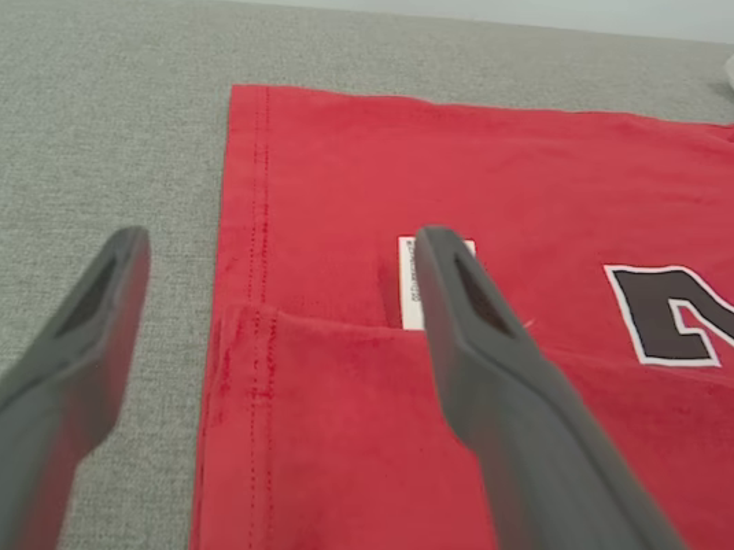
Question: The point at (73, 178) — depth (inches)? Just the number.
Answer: 9.5

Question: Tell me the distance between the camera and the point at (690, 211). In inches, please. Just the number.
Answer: 11.3

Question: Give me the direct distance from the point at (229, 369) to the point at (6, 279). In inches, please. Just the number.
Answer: 3.4

